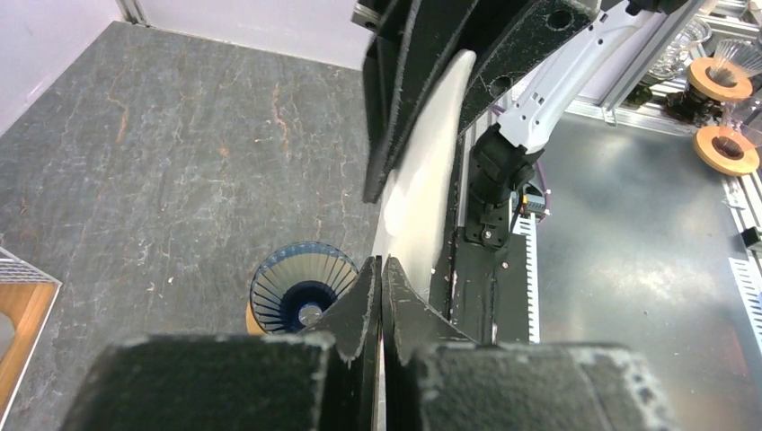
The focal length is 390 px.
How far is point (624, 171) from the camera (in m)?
0.73
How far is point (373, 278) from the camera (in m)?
0.12
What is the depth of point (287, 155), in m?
0.66
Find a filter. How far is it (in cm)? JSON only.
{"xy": [305, 276], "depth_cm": 38.6}
